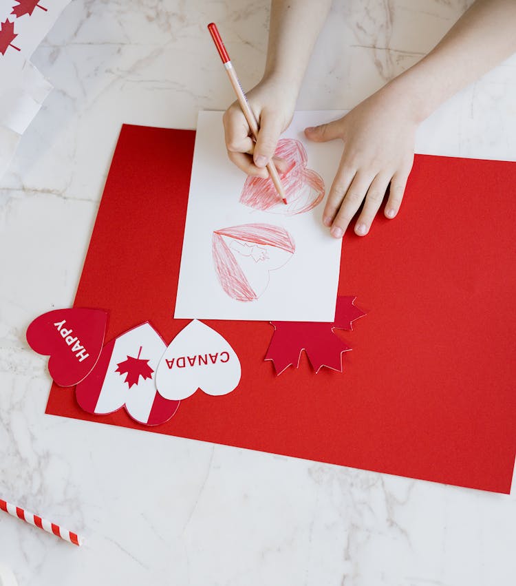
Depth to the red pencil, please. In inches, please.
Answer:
29.2
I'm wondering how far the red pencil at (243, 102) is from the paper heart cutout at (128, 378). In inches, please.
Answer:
10.5
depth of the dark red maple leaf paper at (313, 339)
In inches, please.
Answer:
30.1
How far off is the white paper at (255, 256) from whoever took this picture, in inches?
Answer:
31.3
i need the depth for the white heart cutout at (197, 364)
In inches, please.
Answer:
30.5
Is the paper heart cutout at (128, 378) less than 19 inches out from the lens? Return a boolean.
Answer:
false
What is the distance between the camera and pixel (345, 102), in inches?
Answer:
33.0
